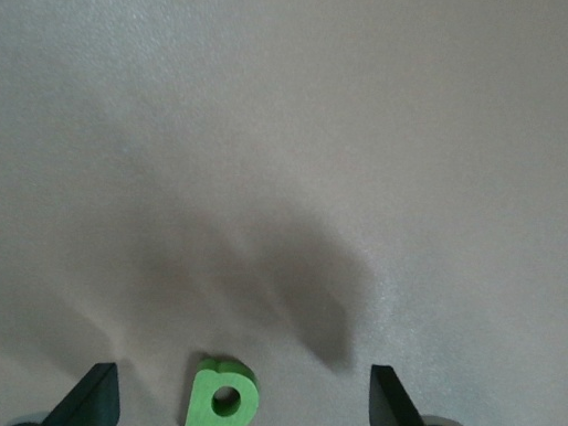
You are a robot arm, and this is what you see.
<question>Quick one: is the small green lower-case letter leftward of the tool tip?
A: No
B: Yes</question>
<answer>B: Yes</answer>
